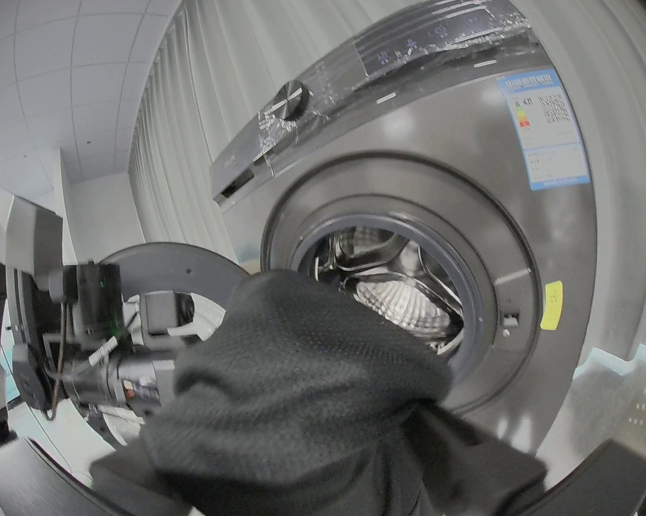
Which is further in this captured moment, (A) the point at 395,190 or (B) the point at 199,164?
(B) the point at 199,164

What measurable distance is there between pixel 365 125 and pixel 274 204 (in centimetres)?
19.4

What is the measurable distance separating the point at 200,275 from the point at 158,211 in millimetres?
2544

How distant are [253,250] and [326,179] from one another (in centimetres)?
22.7

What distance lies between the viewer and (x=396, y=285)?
0.599 metres

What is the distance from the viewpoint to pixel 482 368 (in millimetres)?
223

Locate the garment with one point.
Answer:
(295, 402)

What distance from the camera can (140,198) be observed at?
2.620m

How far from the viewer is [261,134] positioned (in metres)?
0.311

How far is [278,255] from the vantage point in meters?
0.396

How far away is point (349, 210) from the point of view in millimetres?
283

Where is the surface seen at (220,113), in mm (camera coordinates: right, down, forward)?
(-533, -786, 937)

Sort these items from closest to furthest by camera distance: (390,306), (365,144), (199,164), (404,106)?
1. (404,106)
2. (365,144)
3. (390,306)
4. (199,164)

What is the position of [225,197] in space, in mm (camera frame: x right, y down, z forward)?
(-209, -134, 428)

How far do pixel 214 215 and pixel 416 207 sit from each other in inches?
52.40

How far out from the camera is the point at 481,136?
0.160m

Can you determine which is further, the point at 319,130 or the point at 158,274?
the point at 158,274

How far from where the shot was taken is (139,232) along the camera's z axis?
313.8cm
